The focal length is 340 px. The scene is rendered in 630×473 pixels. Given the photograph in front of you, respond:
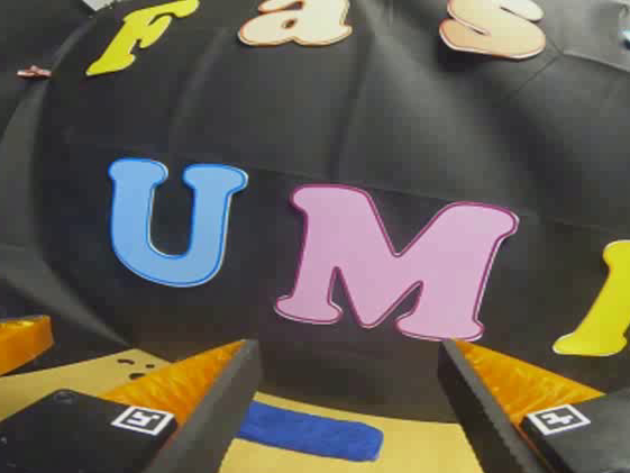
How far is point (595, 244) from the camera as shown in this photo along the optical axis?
0.42 meters

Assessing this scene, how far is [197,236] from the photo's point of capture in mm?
613

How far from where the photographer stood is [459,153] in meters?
0.48

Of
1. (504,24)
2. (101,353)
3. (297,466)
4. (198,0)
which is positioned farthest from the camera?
(101,353)

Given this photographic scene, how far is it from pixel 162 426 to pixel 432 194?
50.4cm

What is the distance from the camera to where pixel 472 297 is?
49.2cm

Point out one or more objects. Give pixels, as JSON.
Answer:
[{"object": "blue cloth", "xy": [310, 434]}]

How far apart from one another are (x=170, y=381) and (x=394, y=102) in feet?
1.76

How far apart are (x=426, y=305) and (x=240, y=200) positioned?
37.1 centimetres

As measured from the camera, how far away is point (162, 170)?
629 millimetres

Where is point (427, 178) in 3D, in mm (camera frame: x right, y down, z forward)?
(172, -103, 501)

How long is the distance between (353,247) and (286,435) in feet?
1.57

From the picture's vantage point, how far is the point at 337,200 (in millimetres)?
537

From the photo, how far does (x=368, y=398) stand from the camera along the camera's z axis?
0.58 m

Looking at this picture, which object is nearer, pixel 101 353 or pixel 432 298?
pixel 432 298

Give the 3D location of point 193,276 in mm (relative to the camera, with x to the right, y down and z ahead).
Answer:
(-236, 88, 624)

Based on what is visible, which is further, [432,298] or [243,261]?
[243,261]

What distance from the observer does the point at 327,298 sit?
1.835ft
